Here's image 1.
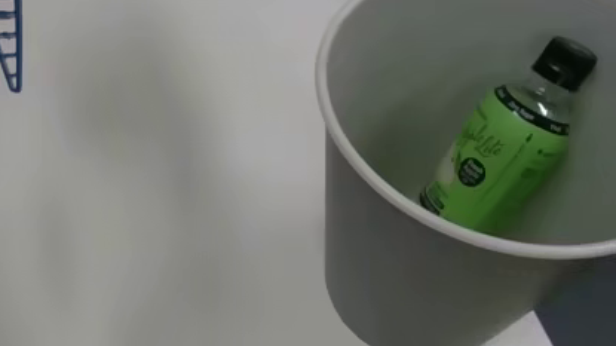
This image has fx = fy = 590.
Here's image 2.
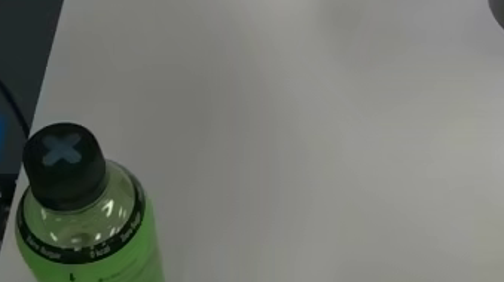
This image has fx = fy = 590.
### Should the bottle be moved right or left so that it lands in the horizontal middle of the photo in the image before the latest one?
Left

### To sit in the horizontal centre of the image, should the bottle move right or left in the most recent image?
Right

